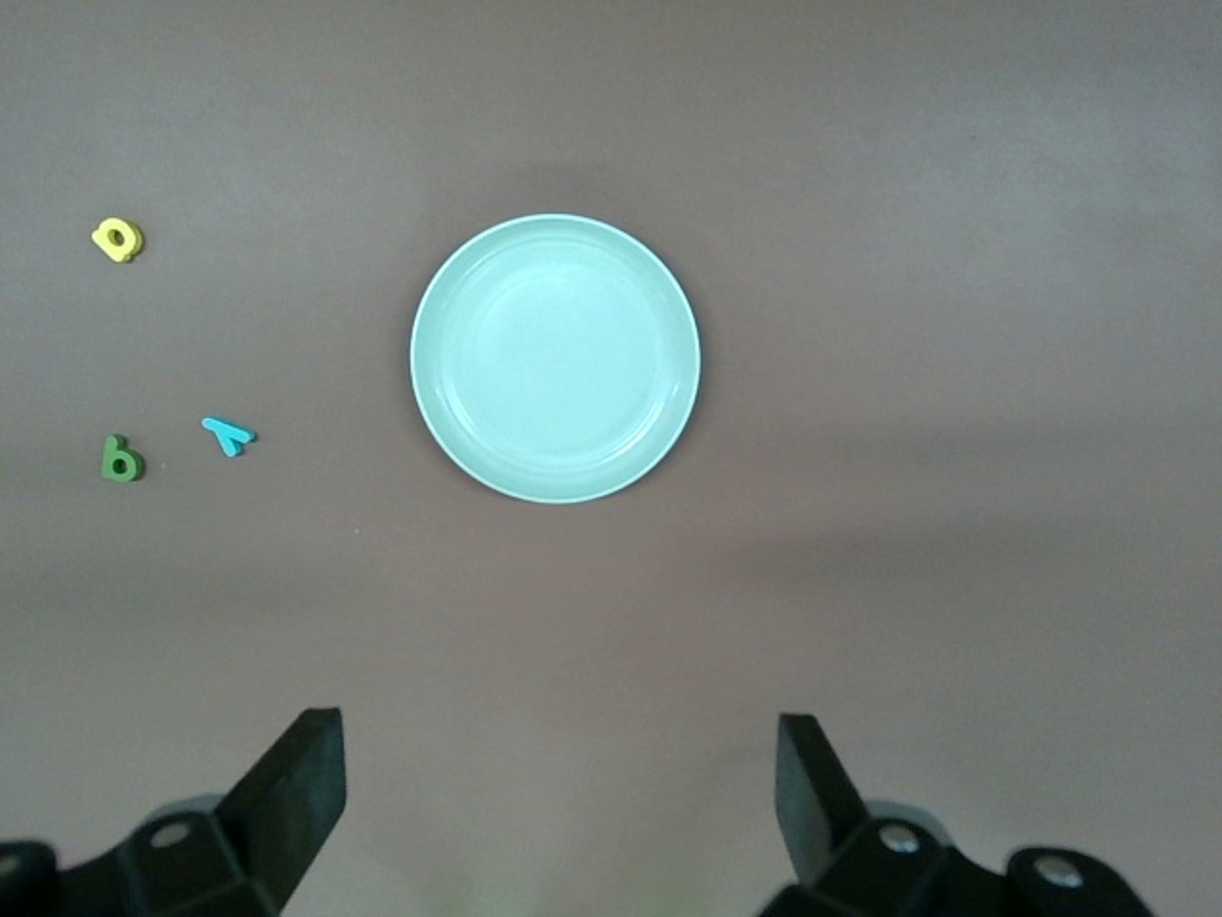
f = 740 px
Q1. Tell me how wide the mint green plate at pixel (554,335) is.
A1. 0.199 meters.

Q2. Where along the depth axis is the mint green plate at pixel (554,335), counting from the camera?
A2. 0.524 meters.

